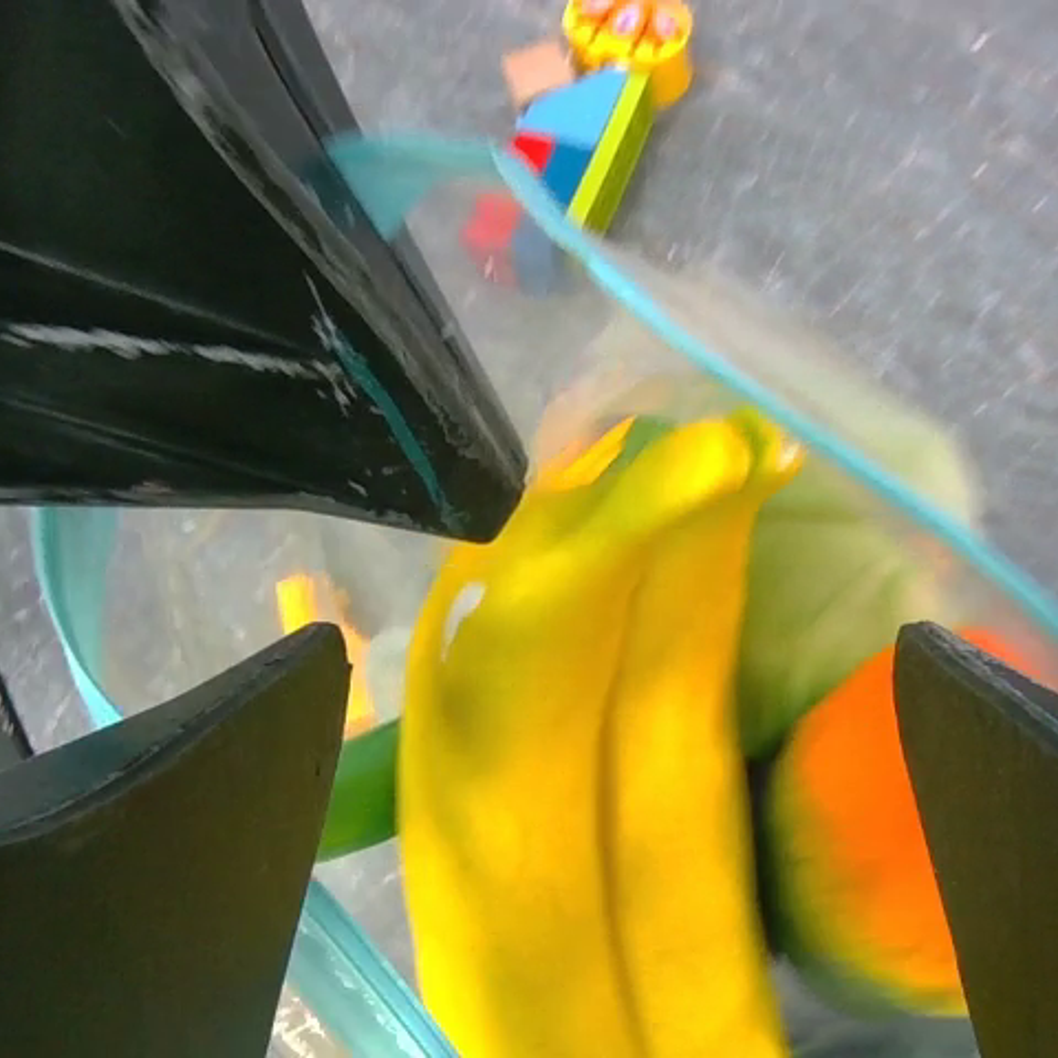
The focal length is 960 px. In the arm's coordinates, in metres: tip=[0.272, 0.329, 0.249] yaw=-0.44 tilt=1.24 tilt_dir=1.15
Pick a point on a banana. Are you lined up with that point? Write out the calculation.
Banana: pixel (583, 750)
Spot straight below the gripper: (628, 670)
Error right in the picture ~ -0.008 m
Error up in the picture ~ -0.014 m
Picture right, in the arm's axes = (cos(yaw), sin(yaw)) = (cos(-0.44), sin(-0.44)) = (0.905, -0.426)
Picture up, in the arm's axes = (-sin(yaw), cos(yaw)) = (0.426, 0.905)
Move = error right * picture right + error up * picture up = -0.008 * (0.905, -0.426) + (-0.014) * (0.426, 0.905) = (-0.013, -0.009) m
Target = tip + move = (0.272, 0.329) + (-0.013, -0.009) = (0.259, 0.320) m
Distance to move = sqrt((-0.013)**2 + (-0.009)**2) = 0.016 m
Lined up (within 0.02 m)? 0.016 < 0.02, so yes
